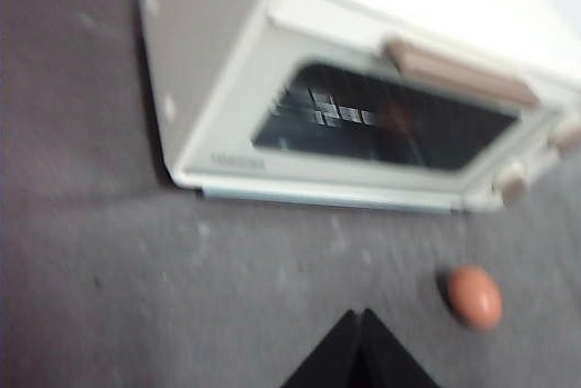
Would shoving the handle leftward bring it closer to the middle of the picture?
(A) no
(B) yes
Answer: (B) yes
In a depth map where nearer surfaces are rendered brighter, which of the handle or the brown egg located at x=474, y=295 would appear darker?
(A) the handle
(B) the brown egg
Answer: (B) the brown egg
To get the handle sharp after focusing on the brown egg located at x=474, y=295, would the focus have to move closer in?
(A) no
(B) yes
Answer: (B) yes
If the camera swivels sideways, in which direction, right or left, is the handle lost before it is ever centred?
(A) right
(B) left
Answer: (B) left
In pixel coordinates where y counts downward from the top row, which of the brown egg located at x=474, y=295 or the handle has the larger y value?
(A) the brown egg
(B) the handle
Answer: (A) the brown egg
